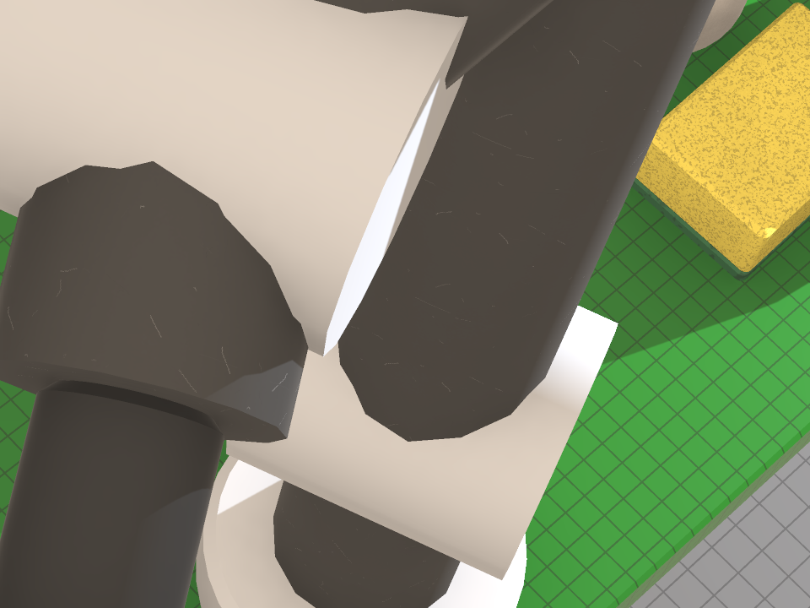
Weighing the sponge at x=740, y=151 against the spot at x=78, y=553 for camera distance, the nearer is the spot at x=78, y=553.
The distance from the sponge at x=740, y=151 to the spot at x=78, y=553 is five hundred thirty-four millimetres.
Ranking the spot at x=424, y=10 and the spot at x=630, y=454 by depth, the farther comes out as the spot at x=630, y=454.
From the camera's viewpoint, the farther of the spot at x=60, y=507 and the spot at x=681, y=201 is the spot at x=681, y=201.
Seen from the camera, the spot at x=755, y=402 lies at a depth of one thousand thirty-seven millimetres.
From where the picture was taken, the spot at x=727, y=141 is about one thousand forty-five millimetres away.
